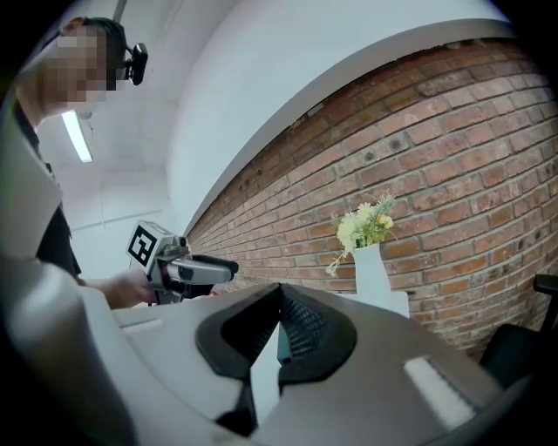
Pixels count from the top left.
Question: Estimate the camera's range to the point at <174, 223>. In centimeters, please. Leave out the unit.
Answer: 224.8

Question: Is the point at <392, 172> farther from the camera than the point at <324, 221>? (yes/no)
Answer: No

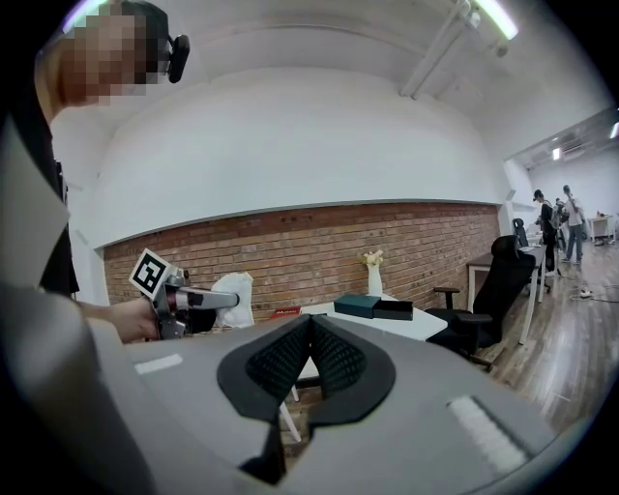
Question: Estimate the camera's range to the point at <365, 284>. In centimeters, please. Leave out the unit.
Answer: 104.3

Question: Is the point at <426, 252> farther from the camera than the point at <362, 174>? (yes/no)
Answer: Yes

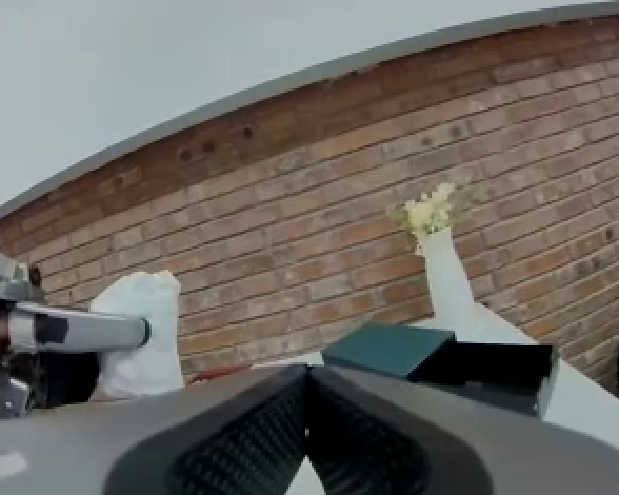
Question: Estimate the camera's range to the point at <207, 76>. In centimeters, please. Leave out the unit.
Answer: 68.4

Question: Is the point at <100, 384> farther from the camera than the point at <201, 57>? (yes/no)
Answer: No

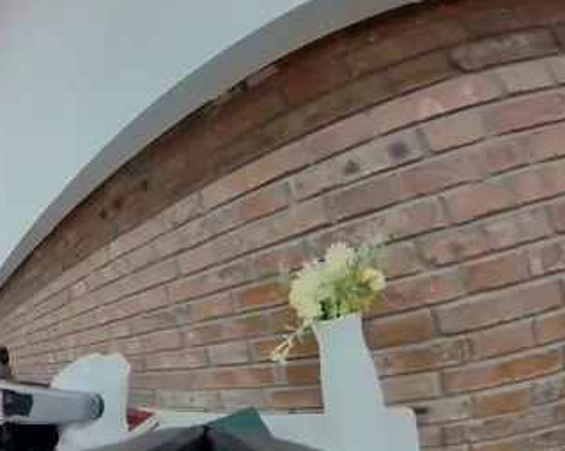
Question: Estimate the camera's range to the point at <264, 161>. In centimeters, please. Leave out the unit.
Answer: 54.6

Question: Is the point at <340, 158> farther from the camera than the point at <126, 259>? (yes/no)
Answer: No

